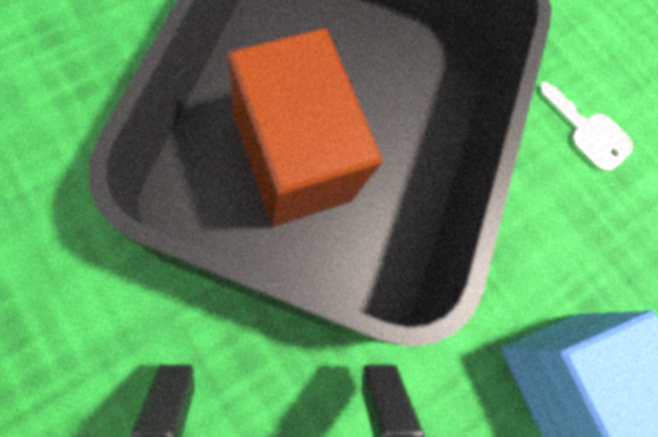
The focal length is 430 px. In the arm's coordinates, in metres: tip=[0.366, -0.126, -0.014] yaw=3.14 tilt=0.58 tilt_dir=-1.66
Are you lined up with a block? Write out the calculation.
Block: pixel (300, 125)
Going straight down, the gripper lands at: (275, 372)
Error right in the picture ≈ 0.004 m
Error up in the picture ≈ 0.070 m
Picture right, in the arm's axes = (cos(yaw), sin(yaw)) = (cos(3.14), sin(3.14)) = (-1.000, 0.002)
Picture up, in the arm's axes = (-sin(yaw), cos(yaw)) = (-0.002, -1.000)
Move = error right × picture right + error up × picture up = 0.004 × (-1.000, 0.002) + 0.070 × (-0.002, -1.000) = (-0.004, -0.070) m
Goal = tip + move = (0.366, -0.126) + (-0.004, -0.070) = (0.362, -0.196) m
Length of the move = √((-0.004)² + (-0.070)²) = 0.070 m
Lined up (within 0.02 m)? 0.070 ≥ 0.02, so no
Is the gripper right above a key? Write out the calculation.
Key: pixel (590, 132)
Going straight down, the gripper lands at: (275, 372)
Error right in the picture ≈ 0.131 m
Error up in the picture ≈ 0.093 m
Picture right, in the arm's axes = (cos(yaw), sin(yaw)) = (cos(3.14), sin(3.14)) = (-1.000, 0.002)
Picture up, in the arm's axes = (-sin(yaw), cos(yaw)) = (-0.002, -1.000)
Move = error right × picture right + error up × picture up = 0.131 × (-1.000, 0.002) + 0.093 × (-0.002, -1.000) = (-0.131, -0.093) m
Goal = tip + move = (0.366, -0.126) + (-0.131, -0.093) = (0.235, -0.219) m
Length of the move = √((-0.131)² + (-0.093)²) = 0.161 m
Lined up (within 0.02 m)? 0.161 ≥ 0.02, so no
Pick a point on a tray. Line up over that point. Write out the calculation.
Tray: pixel (413, 76)
Going straight down, the gripper lands at: (275, 372)
Error right in the picture ≈ 0.057 m
Error up in the picture ≈ 0.116 m
Picture right, in the arm's axes = (cos(yaw), sin(yaw)) = (cos(3.14), sin(3.14)) = (-1.000, 0.002)
Picture up, in the arm's axes = (-sin(yaw), cos(yaw)) = (-0.002, -1.000)
Move = error right × picture right + error up × picture up = 0.057 × (-1.000, 0.002) + 0.116 × (-0.002, -1.000) = (-0.057, -0.116) m
Goal = tip + move = (0.366, -0.126) + (-0.057, -0.116) = (0.309, -0.242) m
Length of the move = √((-0.057)² + (-0.116)²) = 0.129 m
Already lined up (within 0.02 m)? 0.129 ≥ 0.02, so no
